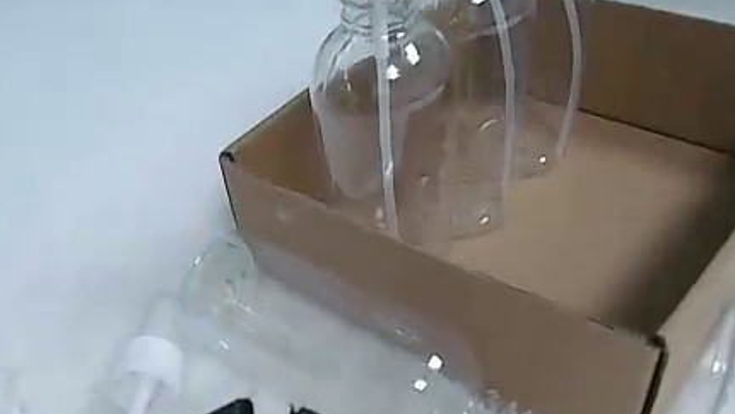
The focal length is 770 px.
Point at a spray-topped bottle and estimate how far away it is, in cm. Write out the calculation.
Position in the image: (382, 62)
Endpoints: (313, 74), (446, 74)
Span in pixels = 446 - 313 = 133 px
Physical span ≈ 3.7 cm
Depth = focal length · physical span / span in pixels = 770 · 3.7 / 133 = 21.4 cm
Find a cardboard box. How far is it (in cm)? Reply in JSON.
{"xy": [611, 238], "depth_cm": 28.3}
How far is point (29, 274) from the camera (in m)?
0.312
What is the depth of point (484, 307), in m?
0.213
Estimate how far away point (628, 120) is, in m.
0.321
